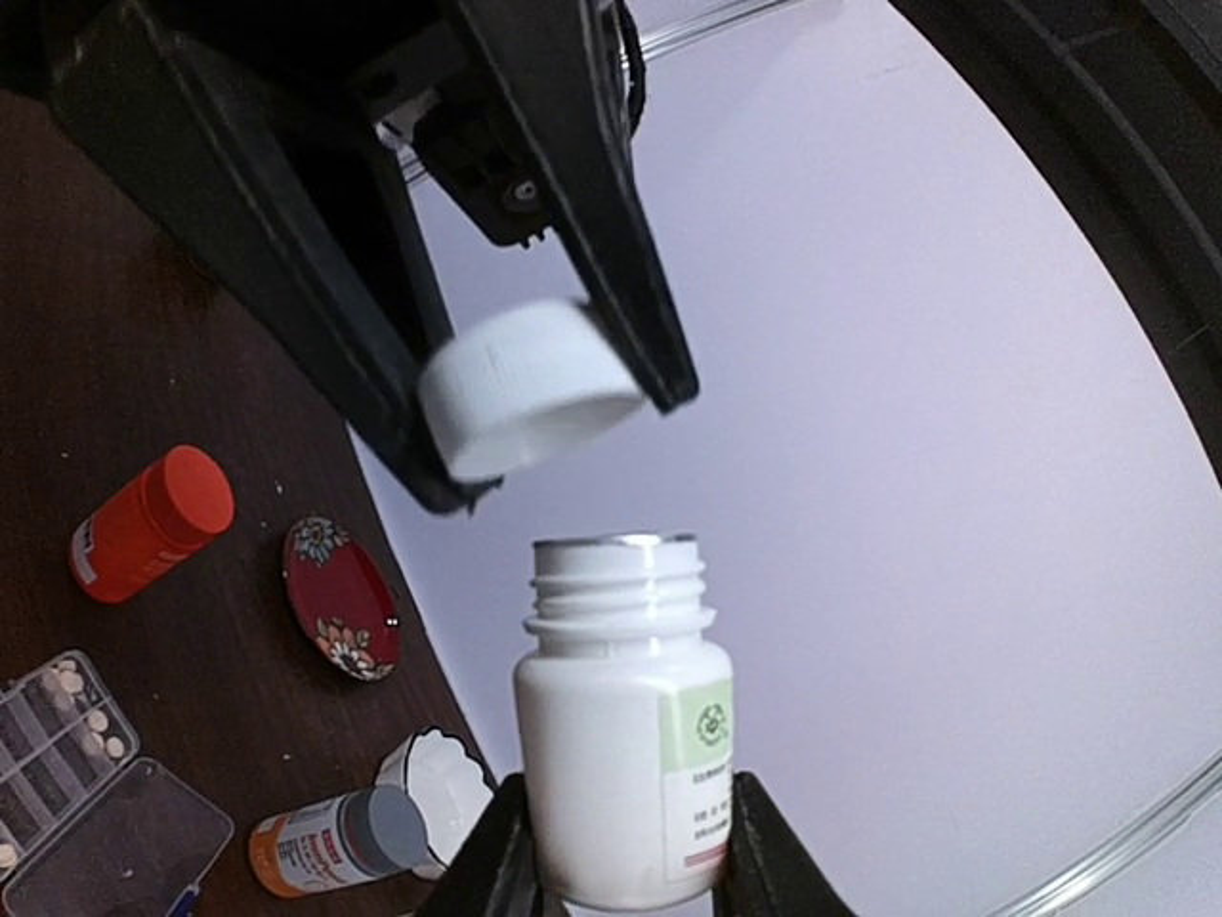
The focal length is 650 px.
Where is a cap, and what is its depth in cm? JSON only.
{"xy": [531, 388], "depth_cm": 6.2}
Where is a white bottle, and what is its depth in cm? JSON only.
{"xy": [623, 725], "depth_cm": 7.0}
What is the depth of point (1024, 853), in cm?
56.3
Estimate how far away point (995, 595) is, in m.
0.624
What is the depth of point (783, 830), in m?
0.072
